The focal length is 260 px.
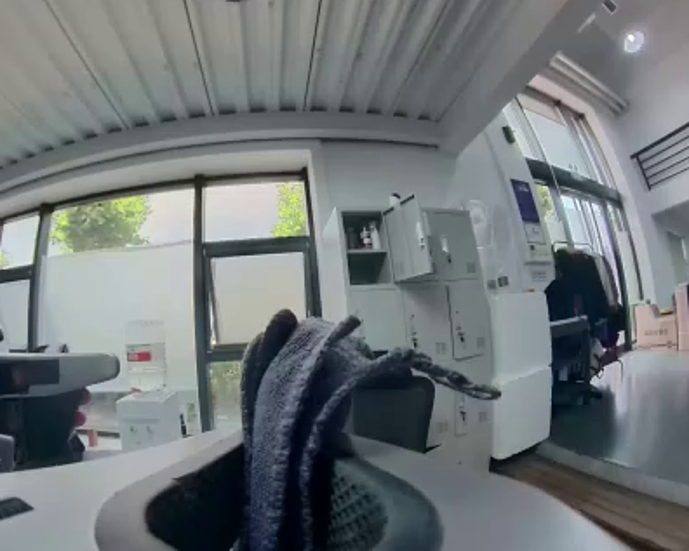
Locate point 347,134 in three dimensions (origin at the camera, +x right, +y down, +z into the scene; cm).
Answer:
(6.3, -121.5, 220.0)

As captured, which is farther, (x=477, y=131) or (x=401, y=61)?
(x=477, y=131)

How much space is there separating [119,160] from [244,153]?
3.671 feet

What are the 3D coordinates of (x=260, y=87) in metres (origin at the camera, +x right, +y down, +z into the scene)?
(-0.572, -1.476, 1.761)

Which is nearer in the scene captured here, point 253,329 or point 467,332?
point 467,332

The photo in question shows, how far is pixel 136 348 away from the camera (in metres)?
1.203

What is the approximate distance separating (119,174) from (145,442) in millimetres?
2190

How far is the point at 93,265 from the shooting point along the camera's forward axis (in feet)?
5.564

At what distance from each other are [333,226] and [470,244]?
0.911m

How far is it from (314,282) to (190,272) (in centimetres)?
104.5

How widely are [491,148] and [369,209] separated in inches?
87.51

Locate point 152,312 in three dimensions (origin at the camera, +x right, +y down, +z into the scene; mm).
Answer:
(-1561, 289, 1776)

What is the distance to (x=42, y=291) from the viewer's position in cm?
147.3

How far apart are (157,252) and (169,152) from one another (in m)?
0.883

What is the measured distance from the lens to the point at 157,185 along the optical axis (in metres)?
1.994

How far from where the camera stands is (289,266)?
7.325 ft

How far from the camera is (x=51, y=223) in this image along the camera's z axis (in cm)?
162.6

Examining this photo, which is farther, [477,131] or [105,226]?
[477,131]

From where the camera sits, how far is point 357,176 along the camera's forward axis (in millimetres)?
2226

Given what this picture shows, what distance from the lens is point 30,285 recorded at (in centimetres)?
138.6

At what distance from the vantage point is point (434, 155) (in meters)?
2.521
